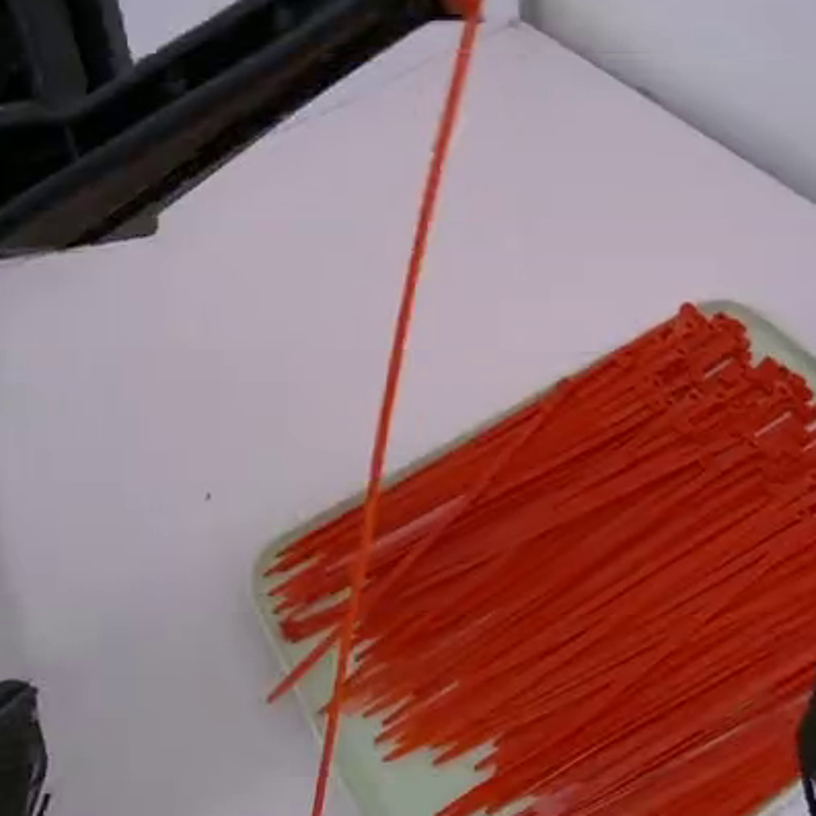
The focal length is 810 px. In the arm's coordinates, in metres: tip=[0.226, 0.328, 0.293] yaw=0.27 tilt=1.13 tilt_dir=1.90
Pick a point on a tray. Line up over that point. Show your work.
Tray: pixel (399, 796)
Where the gripper would land: below the image
Error right in the image ≈ -0.058 m
Error up in the image ≈ 0.073 m
Image right, in the arm's axes = (cos(yaw), sin(yaw)) = (cos(0.27), sin(0.27)) = (0.964, 0.267)
Image up, in the arm's axes = (-sin(yaw), cos(yaw)) = (-0.267, 0.964)
Move = error right × image right + error up × image up = -0.058 × (0.964, 0.267) + 0.073 × (-0.267, 0.964) = (-0.075, 0.055) m
Goal = tip + move = (0.226, 0.328) + (-0.075, 0.055) = (0.151, 0.383) m
Length of the move = √((-0.075)² + 0.055²) = 0.093 m
Lined up already (within 0.02 m)? 0.093 ≥ 0.02, so no
